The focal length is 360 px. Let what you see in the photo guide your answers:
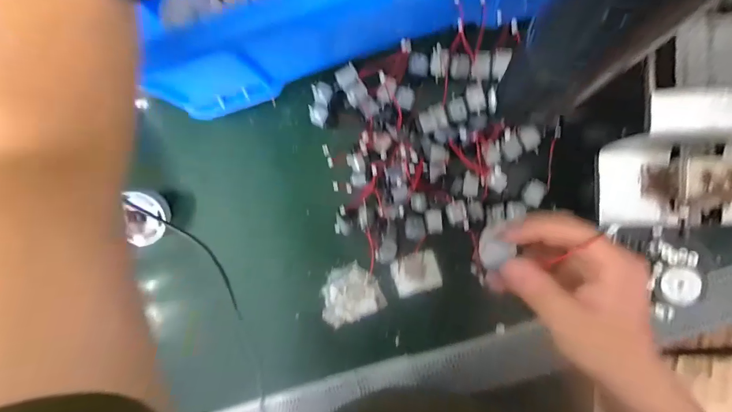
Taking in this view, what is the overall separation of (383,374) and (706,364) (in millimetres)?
738

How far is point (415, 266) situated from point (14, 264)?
0.286 meters

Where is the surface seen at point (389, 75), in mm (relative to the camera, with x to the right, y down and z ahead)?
(24, -127, 355)

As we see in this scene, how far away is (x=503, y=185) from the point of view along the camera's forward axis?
13.44 inches

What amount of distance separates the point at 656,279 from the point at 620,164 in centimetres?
12.0

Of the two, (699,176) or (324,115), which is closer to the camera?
(699,176)

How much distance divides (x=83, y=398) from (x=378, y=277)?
0.253 metres

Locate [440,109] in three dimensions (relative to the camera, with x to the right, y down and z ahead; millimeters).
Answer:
(74, -94, 352)

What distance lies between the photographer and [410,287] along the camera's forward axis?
368 mm

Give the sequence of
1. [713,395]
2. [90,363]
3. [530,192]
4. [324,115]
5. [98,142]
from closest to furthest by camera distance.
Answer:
[90,363] < [98,142] < [530,192] < [324,115] < [713,395]

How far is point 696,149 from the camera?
254mm

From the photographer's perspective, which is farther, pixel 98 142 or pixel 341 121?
pixel 341 121

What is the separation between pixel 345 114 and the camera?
38.1cm

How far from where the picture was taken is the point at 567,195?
0.335 m

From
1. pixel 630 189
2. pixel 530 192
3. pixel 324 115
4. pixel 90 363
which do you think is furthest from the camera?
pixel 324 115

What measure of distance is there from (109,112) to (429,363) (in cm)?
33.0

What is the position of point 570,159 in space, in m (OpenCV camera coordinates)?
(0.191, -0.043, 0.333)

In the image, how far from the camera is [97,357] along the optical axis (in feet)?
0.634

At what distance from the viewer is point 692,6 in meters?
0.242

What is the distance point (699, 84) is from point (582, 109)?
101mm

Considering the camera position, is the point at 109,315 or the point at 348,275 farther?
the point at 348,275

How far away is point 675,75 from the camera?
23.0cm

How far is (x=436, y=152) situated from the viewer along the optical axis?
348mm
